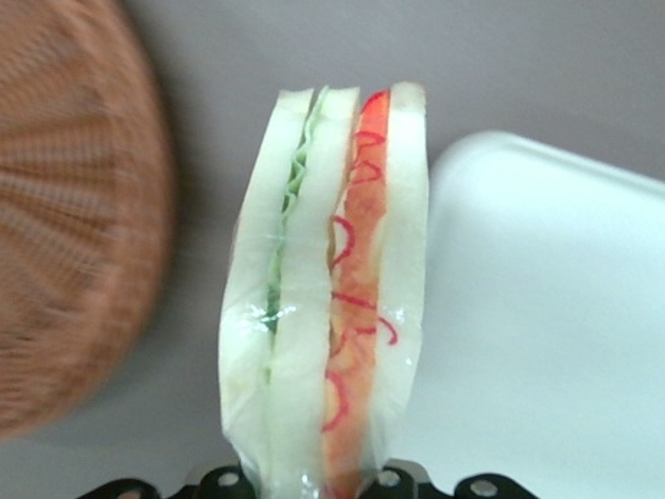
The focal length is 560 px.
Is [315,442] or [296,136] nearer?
[315,442]

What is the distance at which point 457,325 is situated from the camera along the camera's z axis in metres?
0.310

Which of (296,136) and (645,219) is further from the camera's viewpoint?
(645,219)

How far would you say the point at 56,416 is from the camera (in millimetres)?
289

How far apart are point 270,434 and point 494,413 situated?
0.242m

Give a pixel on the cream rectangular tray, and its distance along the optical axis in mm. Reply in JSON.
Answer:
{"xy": [613, 364], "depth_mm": 308}

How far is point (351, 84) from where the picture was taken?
286mm

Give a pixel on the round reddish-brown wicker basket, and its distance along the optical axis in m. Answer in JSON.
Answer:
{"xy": [7, 191], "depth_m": 0.303}

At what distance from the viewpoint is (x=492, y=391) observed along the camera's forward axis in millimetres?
318

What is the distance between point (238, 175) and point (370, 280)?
0.194 metres

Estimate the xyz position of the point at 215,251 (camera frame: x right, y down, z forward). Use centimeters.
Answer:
(-6.4, 0.1, 31.1)

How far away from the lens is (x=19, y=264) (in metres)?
0.314

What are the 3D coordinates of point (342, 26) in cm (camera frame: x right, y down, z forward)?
(0.5, -11.1, 28.0)

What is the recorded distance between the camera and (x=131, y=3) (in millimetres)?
285

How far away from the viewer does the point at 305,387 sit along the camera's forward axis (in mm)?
113

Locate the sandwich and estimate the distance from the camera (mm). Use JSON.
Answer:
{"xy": [325, 320], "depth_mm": 117}

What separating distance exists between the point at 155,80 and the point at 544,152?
0.204 m

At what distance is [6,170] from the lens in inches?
11.79

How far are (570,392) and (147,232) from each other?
0.245 meters
